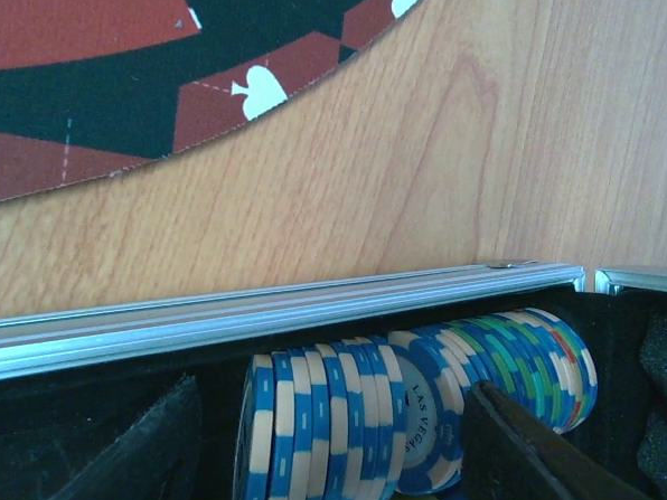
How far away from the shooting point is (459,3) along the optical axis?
0.149 meters

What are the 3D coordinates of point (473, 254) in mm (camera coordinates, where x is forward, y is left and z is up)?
(160, -51, -2)

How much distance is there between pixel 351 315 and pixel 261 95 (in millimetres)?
61

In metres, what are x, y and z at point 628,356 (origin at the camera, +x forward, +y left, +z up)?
(0.137, -0.092, -0.033)

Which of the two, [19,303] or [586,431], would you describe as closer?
[19,303]

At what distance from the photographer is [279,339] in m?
0.093

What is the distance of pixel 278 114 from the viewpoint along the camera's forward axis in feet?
0.385

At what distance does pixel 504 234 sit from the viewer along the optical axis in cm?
16.8

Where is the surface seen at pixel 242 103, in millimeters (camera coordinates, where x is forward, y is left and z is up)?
(110, 23, 37)

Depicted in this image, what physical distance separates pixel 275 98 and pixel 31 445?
9.6 cm

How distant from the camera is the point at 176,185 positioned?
0.105 metres

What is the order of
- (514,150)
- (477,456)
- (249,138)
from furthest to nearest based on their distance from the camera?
(514,150) → (249,138) → (477,456)

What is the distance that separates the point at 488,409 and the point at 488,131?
0.111m

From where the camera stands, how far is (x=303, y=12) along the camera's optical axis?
0.383 feet

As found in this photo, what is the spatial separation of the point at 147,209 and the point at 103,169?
13 millimetres

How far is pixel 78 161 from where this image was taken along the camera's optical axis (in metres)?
0.092

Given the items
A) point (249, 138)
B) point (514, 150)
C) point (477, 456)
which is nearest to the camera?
point (477, 456)

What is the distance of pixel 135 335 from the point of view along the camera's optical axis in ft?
0.240

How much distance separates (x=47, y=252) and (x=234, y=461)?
0.214ft

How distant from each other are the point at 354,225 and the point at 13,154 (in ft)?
0.279

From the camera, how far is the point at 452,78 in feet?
0.490

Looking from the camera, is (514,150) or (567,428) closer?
(567,428)

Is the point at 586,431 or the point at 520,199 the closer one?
the point at 586,431
